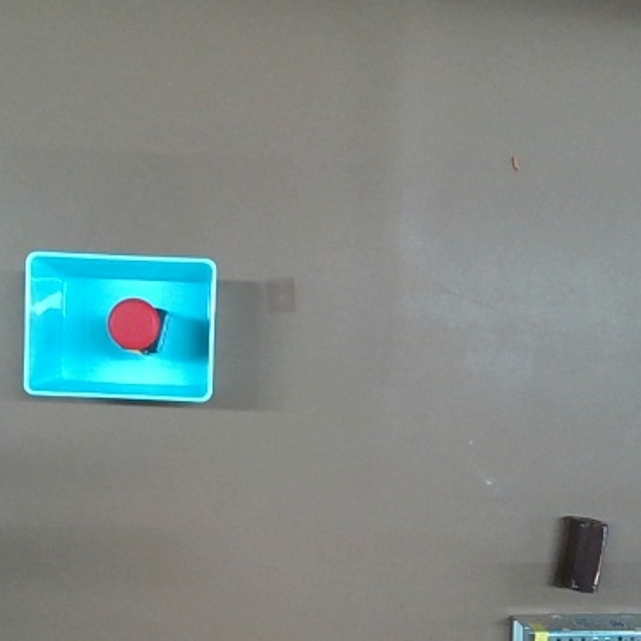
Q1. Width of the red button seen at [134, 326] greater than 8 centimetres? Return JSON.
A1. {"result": false}

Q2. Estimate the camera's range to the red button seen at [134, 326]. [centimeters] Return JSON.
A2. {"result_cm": 49.1}

